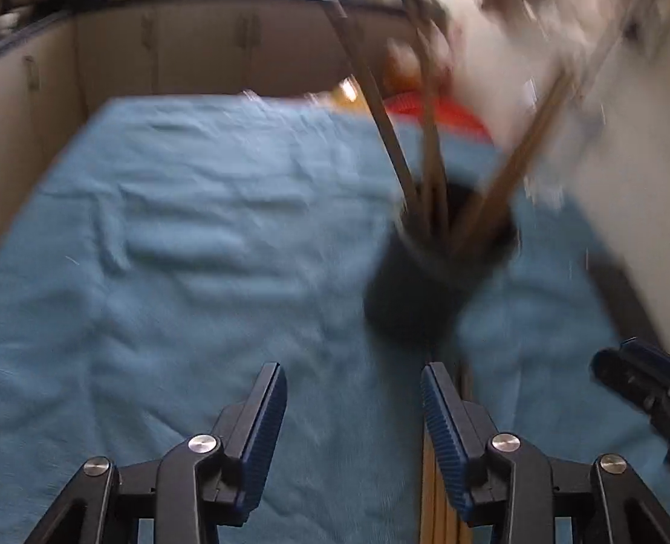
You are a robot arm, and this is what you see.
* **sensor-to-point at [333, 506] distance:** 0.180 m
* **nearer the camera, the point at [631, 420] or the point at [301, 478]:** The point at [301, 478]
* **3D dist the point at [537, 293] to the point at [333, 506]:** 0.271 m
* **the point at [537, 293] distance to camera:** 0.325 m
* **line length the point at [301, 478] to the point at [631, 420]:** 0.295 m
